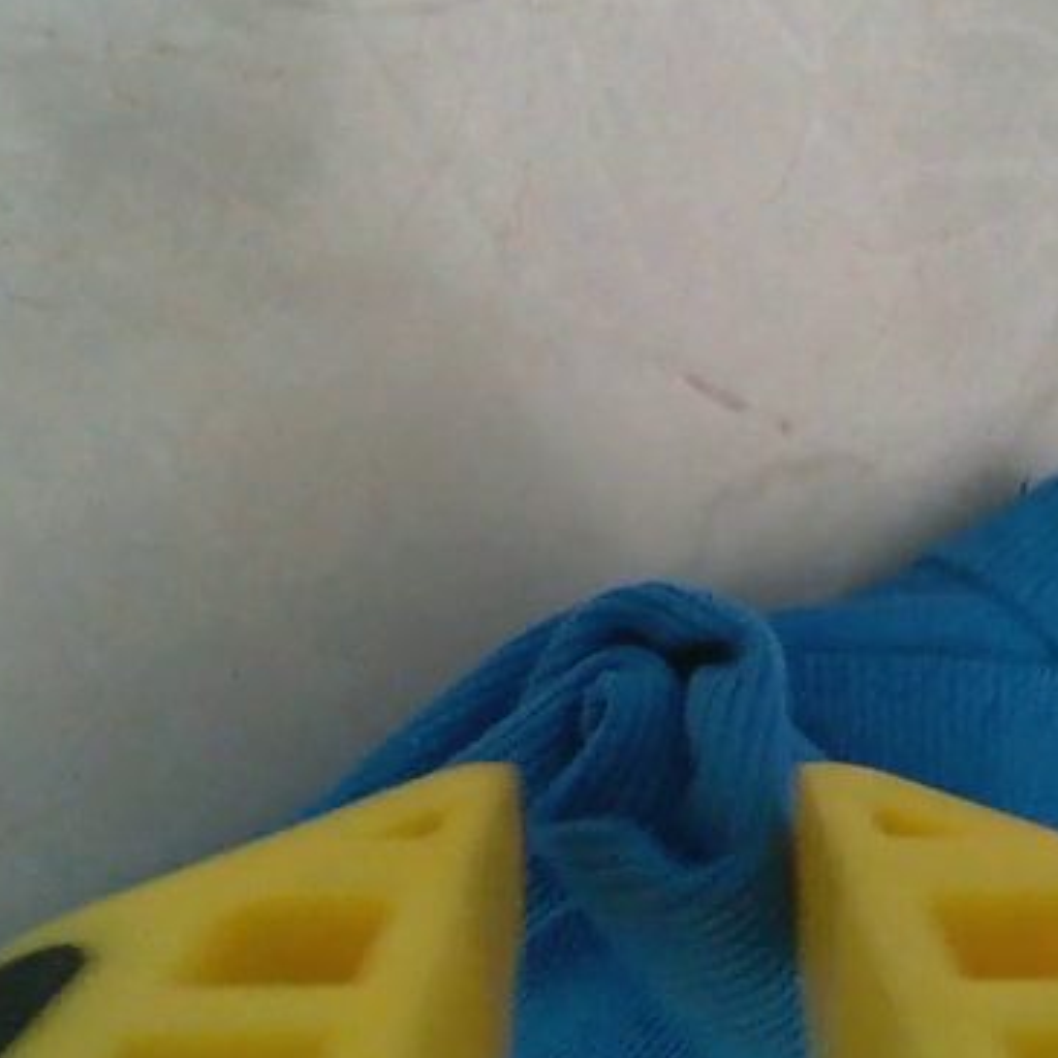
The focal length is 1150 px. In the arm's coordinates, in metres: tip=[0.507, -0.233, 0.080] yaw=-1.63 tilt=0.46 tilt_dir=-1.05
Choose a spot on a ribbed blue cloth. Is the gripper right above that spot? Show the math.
Ribbed blue cloth: at (661, 707)
Where the gripper would land: (642, 803)
Offset right in the image ≈ 0.004 m
Offset up in the image ≈ 0.005 m
Image right, in the arm's axes = (cos(yaw), sin(yaw)) = (cos(-1.63), sin(-1.63)) = (-0.059, -0.998)
Image up, in the arm's axes = (-sin(yaw), cos(yaw)) = (0.998, -0.059)
Move = offset right × image right + offset up × image up = 0.004 × (-0.059, -0.998) + 0.005 × (0.998, -0.059) = (0.005, -0.004) m
Goal = tip + move = (0.507, -0.233) + (0.005, -0.004) = (0.512, -0.237) m
Length of the move = √(0.005² + (-0.004)²) = 0.006 m
Lined up (within 0.02 m)? 0.006 < 0.02, so yes
